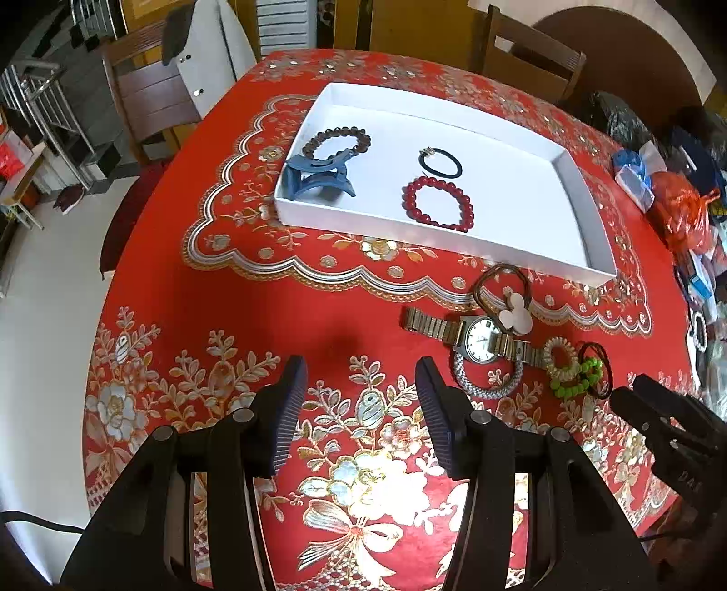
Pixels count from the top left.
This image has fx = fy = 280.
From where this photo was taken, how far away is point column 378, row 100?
283 millimeters
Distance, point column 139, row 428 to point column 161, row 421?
27 millimeters
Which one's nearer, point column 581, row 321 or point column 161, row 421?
point column 161, row 421
